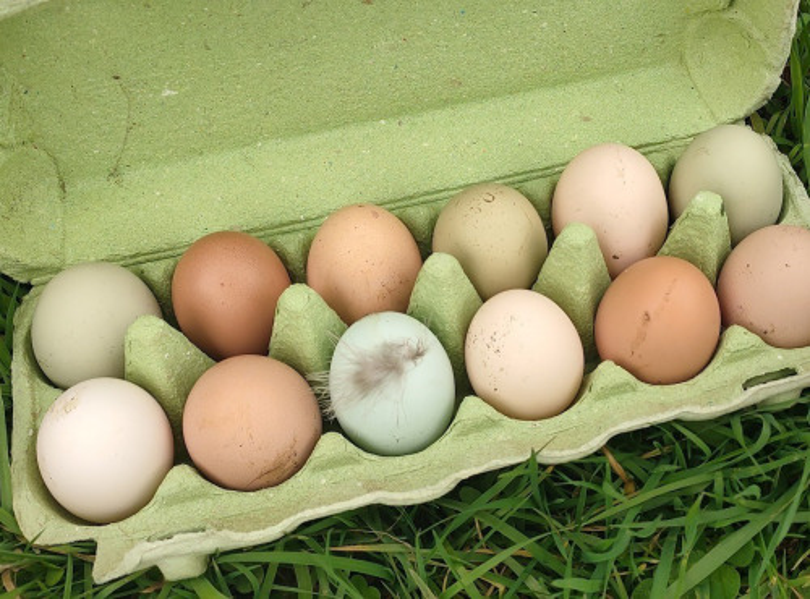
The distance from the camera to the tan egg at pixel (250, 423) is 17.1 in.
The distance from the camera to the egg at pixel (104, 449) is 17.1 in.
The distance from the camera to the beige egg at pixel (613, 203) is 19.0 in.
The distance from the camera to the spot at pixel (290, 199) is 20.0 in.
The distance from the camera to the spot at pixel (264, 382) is 17.4 in.
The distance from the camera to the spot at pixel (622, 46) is 20.6 in.
